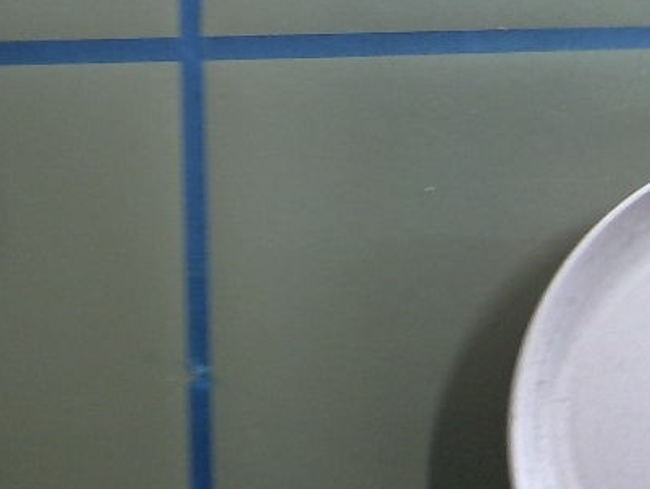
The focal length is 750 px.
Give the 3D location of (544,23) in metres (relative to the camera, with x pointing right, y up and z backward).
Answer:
(0.094, 0.095, -0.326)

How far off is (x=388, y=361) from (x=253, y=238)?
0.078 meters

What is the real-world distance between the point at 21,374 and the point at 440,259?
7.12 inches

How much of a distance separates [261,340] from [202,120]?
9.5 centimetres

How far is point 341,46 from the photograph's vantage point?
1.031 ft

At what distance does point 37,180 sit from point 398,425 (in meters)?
0.182

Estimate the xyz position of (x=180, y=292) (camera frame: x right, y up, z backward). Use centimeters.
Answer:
(-6.0, -2.0, -31.0)

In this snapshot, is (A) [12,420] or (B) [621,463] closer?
(A) [12,420]

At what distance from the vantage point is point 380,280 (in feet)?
1.057

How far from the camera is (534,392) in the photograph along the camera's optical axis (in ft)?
1.034

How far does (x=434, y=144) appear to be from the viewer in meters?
0.322

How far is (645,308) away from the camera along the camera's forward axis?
0.335m

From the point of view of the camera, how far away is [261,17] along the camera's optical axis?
0.309 metres

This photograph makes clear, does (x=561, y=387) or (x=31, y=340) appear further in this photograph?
(x=561, y=387)

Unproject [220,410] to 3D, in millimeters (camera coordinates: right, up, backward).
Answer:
(-44, -69, -315)

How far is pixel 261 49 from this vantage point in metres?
0.310

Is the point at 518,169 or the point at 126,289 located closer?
the point at 126,289

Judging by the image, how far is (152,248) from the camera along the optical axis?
30.8 cm

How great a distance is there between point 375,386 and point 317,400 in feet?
0.084

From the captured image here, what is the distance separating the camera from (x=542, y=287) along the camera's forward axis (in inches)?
13.17

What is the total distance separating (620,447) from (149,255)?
0.217 m
